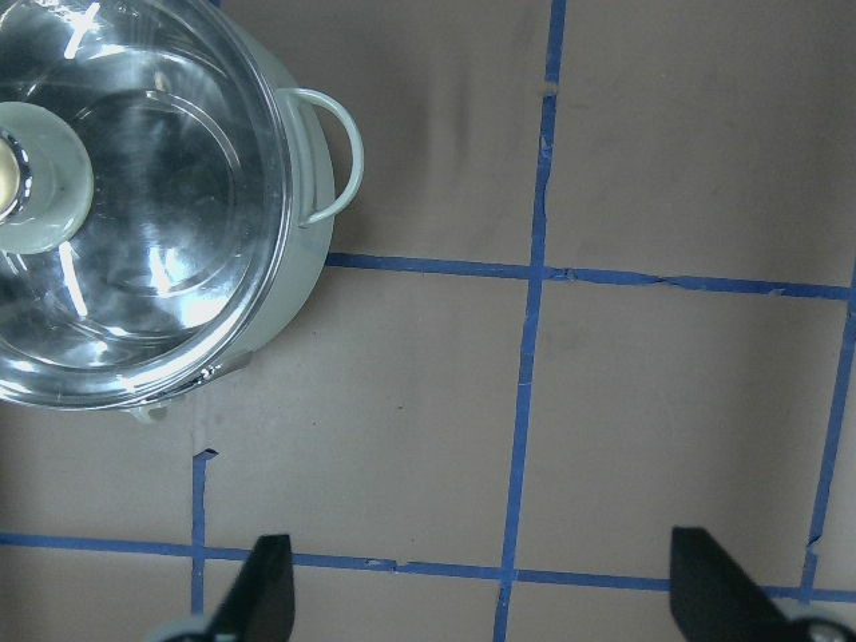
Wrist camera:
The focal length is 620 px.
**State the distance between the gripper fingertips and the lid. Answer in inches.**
10.9

